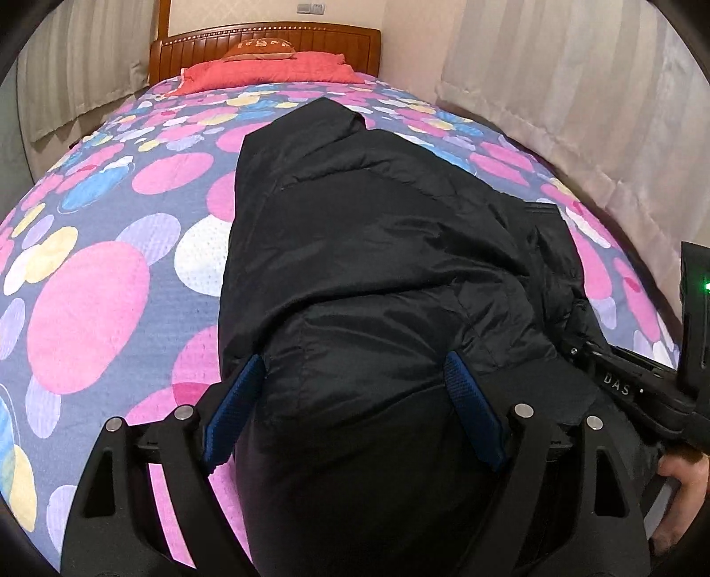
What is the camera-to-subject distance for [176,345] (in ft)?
0.49

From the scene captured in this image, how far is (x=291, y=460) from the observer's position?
0.08 m

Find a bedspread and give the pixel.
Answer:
(89, 311)

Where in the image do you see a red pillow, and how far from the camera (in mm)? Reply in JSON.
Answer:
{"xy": [271, 73], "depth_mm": 910}

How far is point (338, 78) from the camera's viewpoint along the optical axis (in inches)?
39.18

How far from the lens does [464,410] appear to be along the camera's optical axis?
0.278ft

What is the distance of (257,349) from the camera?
10.7cm

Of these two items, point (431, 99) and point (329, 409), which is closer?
point (329, 409)

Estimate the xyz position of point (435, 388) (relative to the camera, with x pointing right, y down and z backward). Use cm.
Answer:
(3.0, 4.0, -9.9)

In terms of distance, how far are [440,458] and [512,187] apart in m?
0.47

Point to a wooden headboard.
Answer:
[266, 31]

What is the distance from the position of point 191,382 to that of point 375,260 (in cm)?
12.9

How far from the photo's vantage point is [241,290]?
0.404ft

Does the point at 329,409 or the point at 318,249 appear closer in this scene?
the point at 329,409

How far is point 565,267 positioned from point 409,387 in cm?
17.9

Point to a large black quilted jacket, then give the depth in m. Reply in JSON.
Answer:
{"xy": [377, 231], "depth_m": 0.124}

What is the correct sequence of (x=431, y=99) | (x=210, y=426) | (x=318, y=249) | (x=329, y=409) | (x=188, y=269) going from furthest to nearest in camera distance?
(x=431, y=99), (x=188, y=269), (x=318, y=249), (x=329, y=409), (x=210, y=426)

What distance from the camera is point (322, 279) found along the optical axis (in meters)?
0.11

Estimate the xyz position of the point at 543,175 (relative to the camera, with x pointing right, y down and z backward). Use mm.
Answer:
(466, -279, -524)

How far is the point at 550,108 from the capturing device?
459mm

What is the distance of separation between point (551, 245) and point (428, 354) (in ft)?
0.54
